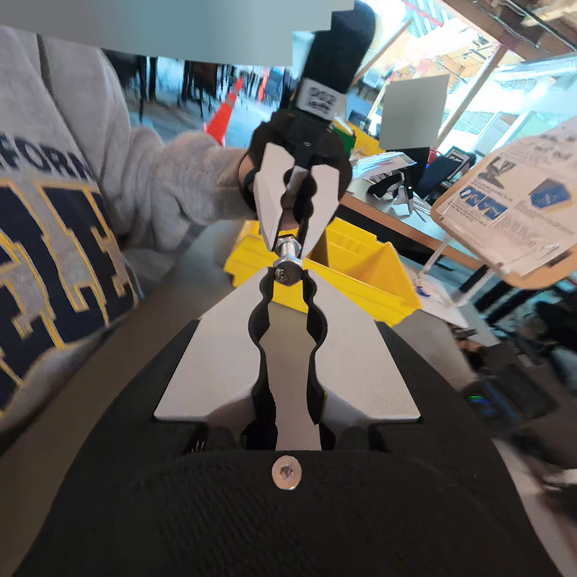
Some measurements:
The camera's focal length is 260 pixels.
Question: If I'm looking through this camera, how far away is the cone seen at (x=221, y=117)?
(1) 316.0cm
(2) 73.3cm
(3) 656.2cm
(4) 152.2cm
Answer: 1

Question: If I'm looking through this camera, how far away is the stand seen at (x=521, y=205)?
(1) 21.4cm
(2) 13.3cm
(3) 55.4cm
(4) 34.4cm
Answer: 3

Question: If I'm looking through this camera, how far away is the point at (x=0, y=311)?
(1) 16.2cm
(2) 34.2cm
Answer: 1

Question: If I'm looking through this camera, how far away is the point at (x=201, y=138)?
(1) 48.5cm
(2) 31.9cm
Answer: 2

Question: If I'm looking through this camera, how far away is the point at (x=170, y=146)?
(1) 61.4cm
(2) 31.6cm
Answer: 2

